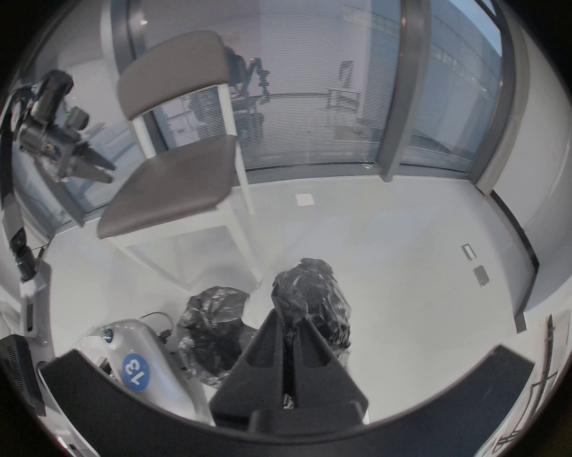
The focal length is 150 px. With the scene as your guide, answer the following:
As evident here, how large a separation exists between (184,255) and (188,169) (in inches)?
21.27

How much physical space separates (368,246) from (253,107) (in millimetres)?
938

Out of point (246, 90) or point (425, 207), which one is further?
point (425, 207)

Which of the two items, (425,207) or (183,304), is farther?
(425,207)

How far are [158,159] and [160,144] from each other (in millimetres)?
529

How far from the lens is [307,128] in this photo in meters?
0.831

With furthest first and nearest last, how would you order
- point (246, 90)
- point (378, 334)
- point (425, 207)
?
point (425, 207) → point (246, 90) → point (378, 334)

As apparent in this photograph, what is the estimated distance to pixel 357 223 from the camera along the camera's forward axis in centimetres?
75.3

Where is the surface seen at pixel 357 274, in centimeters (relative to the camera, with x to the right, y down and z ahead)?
(29.6, 19.0, 58.9)

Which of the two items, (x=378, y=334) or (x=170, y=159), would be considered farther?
(x=378, y=334)

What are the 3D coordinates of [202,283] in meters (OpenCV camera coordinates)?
(-0.353, 0.236, 0.587)

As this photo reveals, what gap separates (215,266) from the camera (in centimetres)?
63.9

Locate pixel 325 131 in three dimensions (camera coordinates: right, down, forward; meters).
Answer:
(0.247, -0.606, 0.848)

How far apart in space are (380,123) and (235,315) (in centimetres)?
125.3

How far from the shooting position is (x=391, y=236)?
693 mm

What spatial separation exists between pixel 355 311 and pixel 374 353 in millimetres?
169

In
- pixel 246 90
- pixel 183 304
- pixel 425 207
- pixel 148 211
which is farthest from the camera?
pixel 425 207

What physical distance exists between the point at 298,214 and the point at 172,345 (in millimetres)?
825

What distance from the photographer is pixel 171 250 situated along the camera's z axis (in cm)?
69.1

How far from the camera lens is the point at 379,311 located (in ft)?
1.593

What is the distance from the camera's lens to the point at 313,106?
0.727 m

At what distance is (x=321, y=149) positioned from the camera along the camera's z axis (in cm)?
94.0

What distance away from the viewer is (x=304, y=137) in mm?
873
